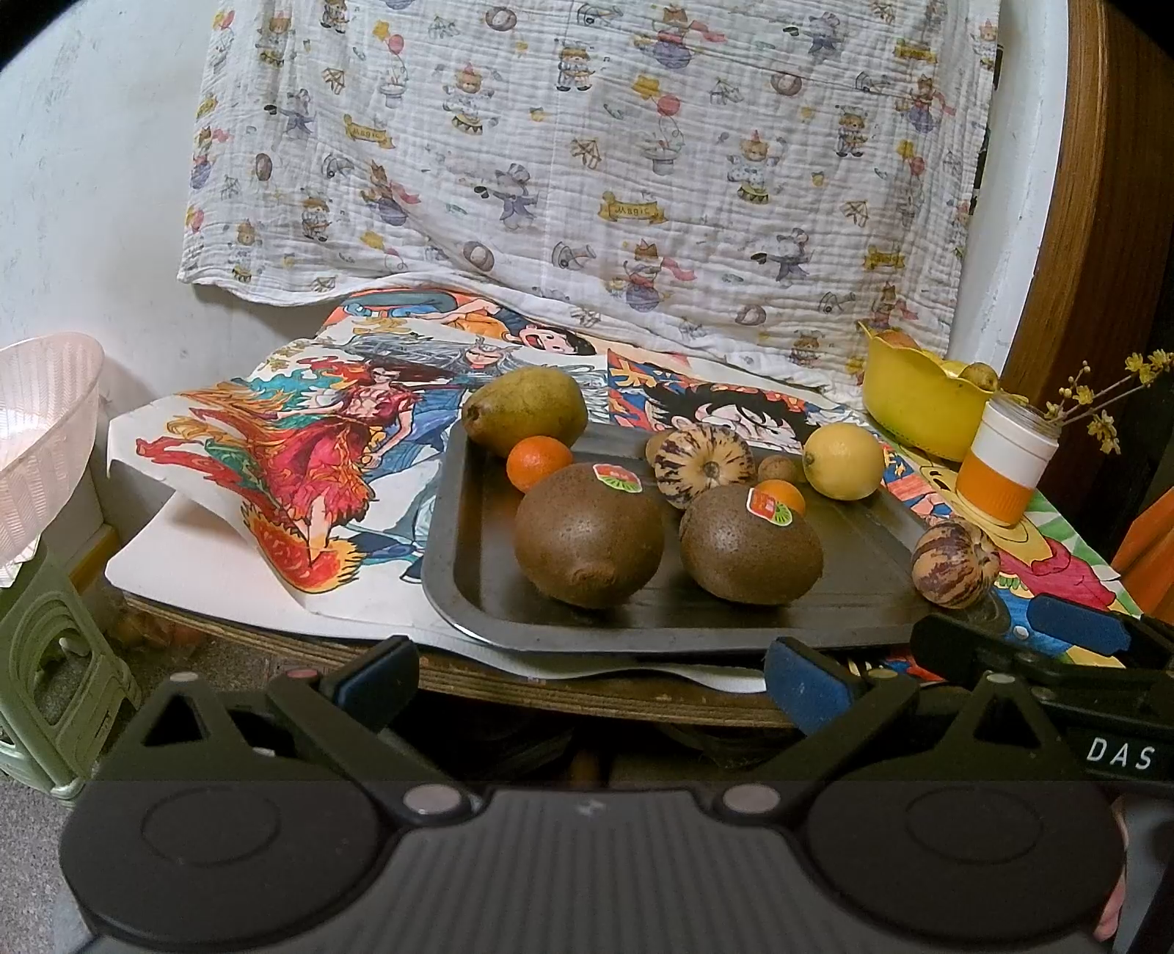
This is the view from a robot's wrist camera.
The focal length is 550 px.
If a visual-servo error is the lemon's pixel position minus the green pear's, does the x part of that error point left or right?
Right

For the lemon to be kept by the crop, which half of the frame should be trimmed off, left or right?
Left

